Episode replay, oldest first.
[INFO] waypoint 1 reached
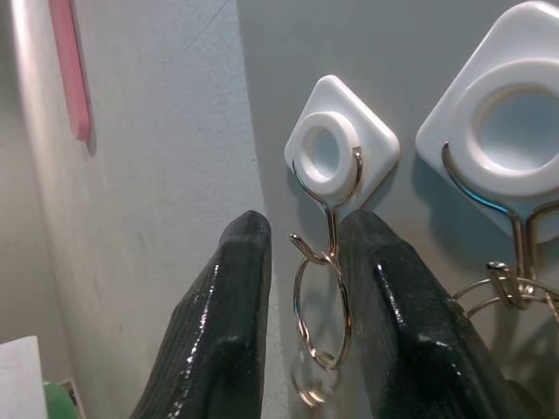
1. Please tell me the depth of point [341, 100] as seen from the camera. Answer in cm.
11.7
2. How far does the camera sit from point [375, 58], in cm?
10.7
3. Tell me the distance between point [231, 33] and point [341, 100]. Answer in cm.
9.0
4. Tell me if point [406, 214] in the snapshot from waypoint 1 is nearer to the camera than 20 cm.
Yes.
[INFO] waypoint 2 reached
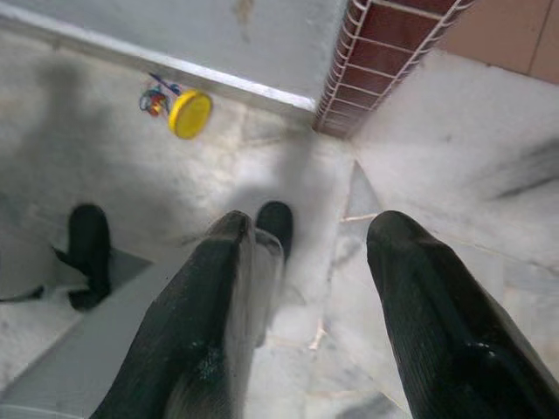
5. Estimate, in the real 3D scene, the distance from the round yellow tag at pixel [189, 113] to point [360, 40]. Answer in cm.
39.0
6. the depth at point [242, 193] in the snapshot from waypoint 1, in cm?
18.8
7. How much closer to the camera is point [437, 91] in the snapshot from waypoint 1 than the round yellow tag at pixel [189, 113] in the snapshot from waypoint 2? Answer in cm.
50.2
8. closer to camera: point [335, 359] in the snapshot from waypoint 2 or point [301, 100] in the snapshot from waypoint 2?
point [301, 100] in the snapshot from waypoint 2
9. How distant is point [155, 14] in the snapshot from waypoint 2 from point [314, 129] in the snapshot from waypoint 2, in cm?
31.3
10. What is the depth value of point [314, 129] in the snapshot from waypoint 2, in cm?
63.2
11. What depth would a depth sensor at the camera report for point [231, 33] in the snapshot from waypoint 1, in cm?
17.6
